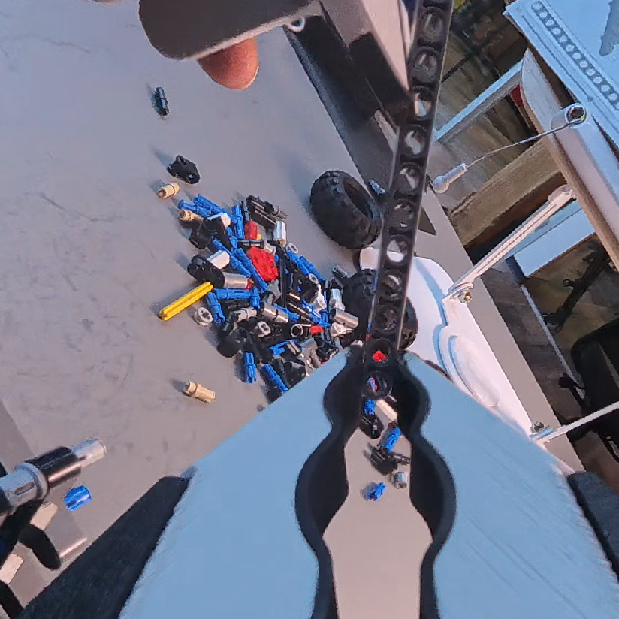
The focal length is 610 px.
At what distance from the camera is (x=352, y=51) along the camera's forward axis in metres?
0.14

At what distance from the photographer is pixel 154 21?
0.18 m

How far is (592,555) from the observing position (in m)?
0.07

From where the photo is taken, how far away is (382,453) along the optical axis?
0.31 meters

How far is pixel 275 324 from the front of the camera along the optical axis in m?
0.31

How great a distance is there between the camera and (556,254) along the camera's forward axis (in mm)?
3740

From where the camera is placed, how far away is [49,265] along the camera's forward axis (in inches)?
9.37

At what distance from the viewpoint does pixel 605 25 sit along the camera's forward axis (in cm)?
39.6

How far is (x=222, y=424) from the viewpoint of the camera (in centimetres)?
25.1

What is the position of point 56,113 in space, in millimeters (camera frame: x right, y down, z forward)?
(-104, -78, 294)
